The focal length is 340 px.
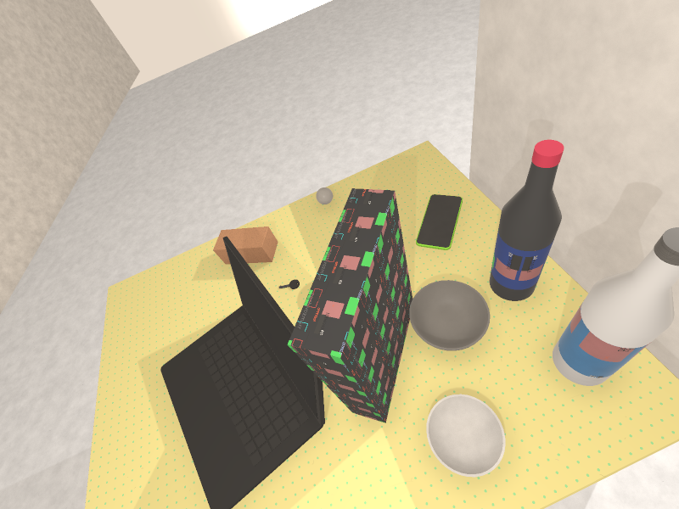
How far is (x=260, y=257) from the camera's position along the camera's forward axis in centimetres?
79.5

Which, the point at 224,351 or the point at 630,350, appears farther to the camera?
the point at 224,351

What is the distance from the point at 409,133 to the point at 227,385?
2.061 meters

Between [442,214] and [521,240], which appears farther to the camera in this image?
[442,214]

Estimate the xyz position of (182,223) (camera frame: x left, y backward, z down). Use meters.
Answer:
(1.055, -2.315, -0.209)

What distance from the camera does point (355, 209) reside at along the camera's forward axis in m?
0.422

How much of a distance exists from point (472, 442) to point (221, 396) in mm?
427

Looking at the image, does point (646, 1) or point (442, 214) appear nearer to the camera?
point (646, 1)

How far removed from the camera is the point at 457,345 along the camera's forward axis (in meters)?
0.573

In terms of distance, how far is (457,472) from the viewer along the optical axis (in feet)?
1.524

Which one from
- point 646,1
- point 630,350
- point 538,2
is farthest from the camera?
point 538,2

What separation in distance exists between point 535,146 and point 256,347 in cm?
56.4

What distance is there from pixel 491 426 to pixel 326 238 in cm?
49.1

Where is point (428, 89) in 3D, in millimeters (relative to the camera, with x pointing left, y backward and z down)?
(-654, -2532, -1217)

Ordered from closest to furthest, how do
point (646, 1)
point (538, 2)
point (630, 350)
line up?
point (630, 350)
point (646, 1)
point (538, 2)

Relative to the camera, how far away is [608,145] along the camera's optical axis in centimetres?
59.3

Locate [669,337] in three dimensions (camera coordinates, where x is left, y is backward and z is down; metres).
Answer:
(-0.625, -0.651, 0.157)

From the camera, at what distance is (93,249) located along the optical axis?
238.9 cm

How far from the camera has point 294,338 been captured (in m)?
0.338

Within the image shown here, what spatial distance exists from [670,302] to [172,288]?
88.9 centimetres

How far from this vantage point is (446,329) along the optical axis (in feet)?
1.986

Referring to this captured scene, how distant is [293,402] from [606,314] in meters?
0.467

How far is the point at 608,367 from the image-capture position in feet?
1.455
